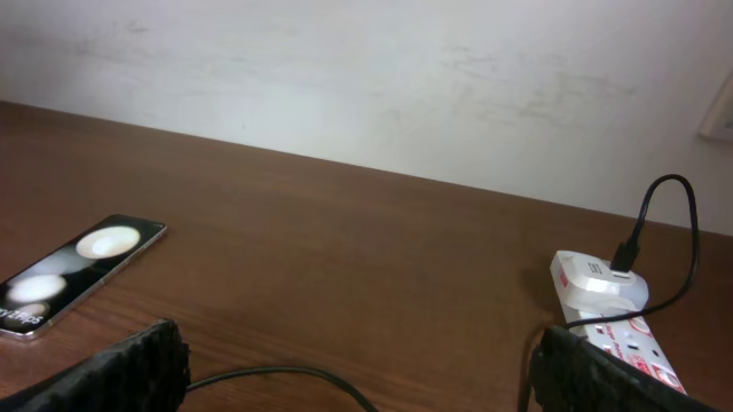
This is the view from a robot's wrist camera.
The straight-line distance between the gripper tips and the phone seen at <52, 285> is 35.6 centimeters.
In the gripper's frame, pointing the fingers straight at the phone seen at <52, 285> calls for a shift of 27.3 centimeters to the left and 12.7 centimeters down.
